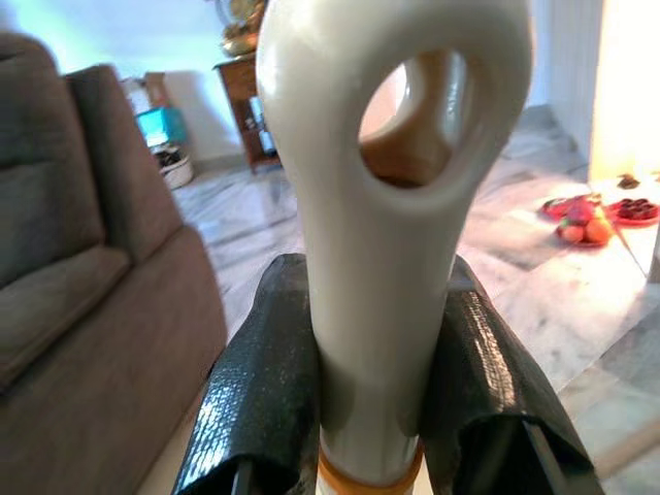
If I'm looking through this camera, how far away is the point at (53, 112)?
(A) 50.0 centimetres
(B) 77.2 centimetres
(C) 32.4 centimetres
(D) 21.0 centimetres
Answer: B
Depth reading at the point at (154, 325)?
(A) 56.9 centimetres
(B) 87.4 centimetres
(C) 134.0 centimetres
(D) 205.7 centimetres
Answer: B
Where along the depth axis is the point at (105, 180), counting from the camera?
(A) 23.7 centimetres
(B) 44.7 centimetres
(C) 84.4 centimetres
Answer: C
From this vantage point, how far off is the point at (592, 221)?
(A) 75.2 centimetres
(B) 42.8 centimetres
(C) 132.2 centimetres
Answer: C
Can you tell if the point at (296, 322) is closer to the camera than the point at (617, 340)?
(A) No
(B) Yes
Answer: B
